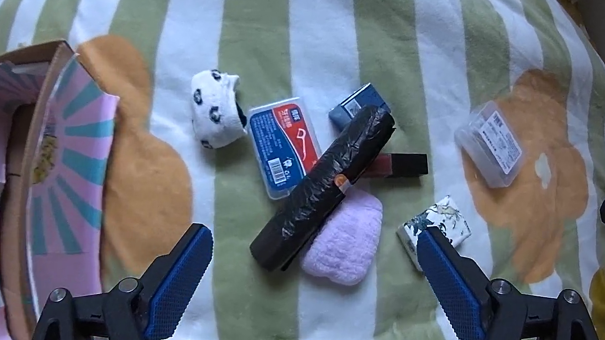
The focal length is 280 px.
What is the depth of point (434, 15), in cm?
26.9
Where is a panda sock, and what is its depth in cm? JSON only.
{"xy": [218, 115], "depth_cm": 20.6}
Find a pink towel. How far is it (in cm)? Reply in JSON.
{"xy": [345, 243], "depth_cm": 19.6}
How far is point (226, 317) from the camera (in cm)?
19.9
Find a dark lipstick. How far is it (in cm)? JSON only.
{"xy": [400, 165], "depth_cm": 24.6}
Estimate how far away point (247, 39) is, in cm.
25.3
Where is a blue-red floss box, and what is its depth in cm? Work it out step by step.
Position in the image: (283, 146)
Edge pixels: (256, 156), (313, 140)
Span in the image = √((313 − 256)² + (156 − 140)²) = 59 px
True span ≈ 4.7 cm
Distance = focal length × true span ÷ span in the image = 280 × 4.7 ÷ 59 = 22.3 cm
